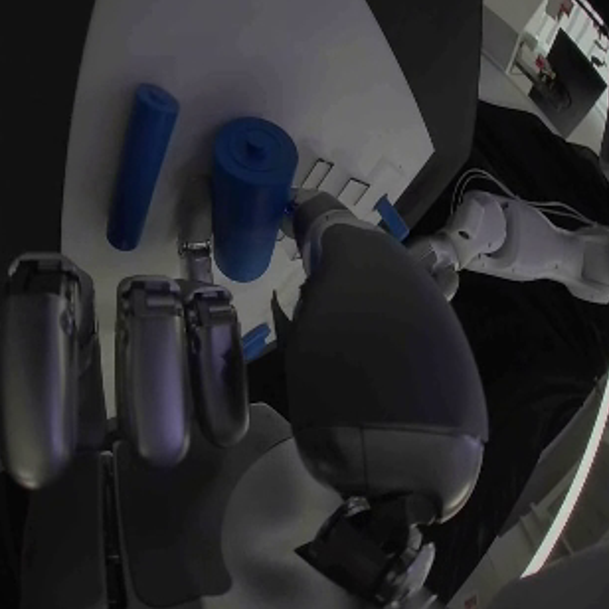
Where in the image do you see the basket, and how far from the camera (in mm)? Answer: not in view
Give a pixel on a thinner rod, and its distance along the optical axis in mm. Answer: (139, 165), 66 mm
